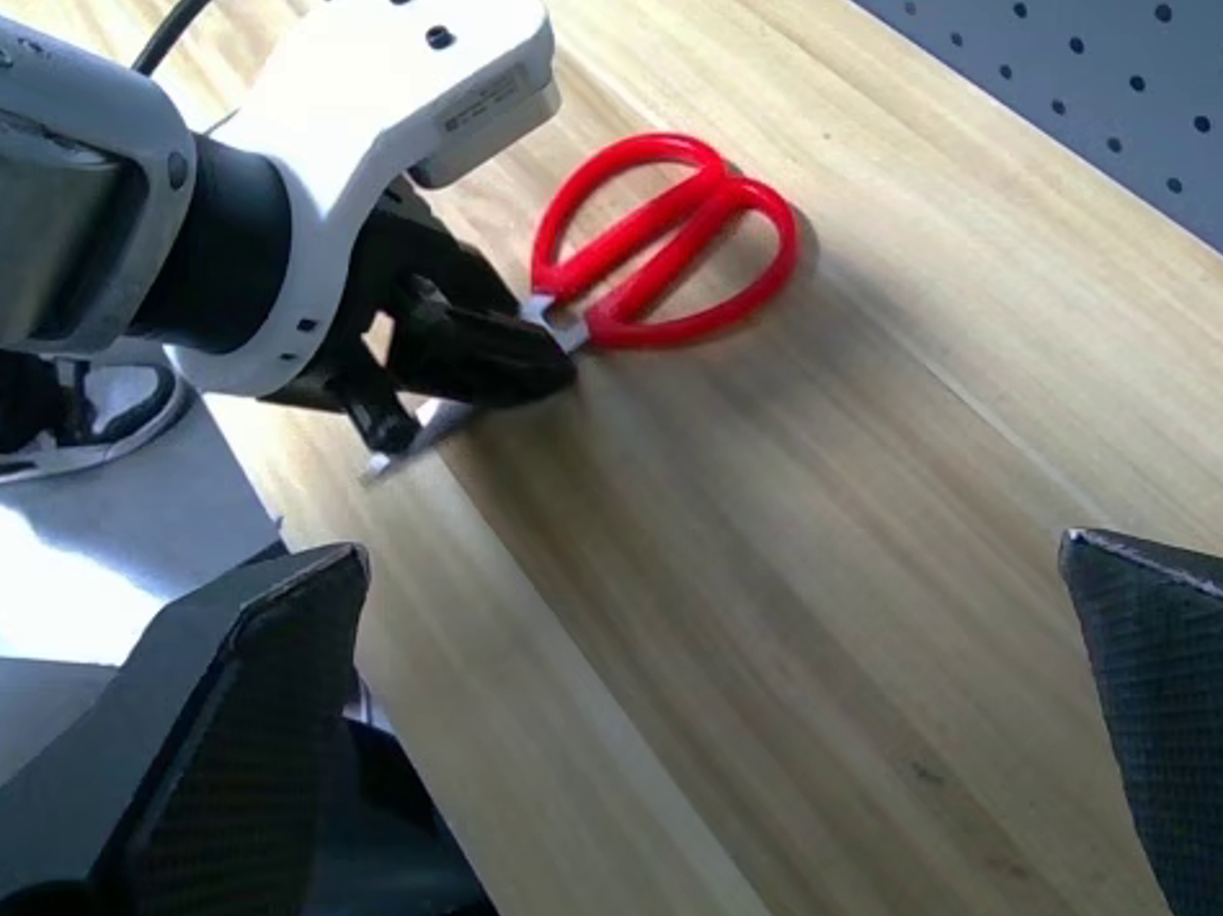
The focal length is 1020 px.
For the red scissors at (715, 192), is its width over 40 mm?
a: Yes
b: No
a
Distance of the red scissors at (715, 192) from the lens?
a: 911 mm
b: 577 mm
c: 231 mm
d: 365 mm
d
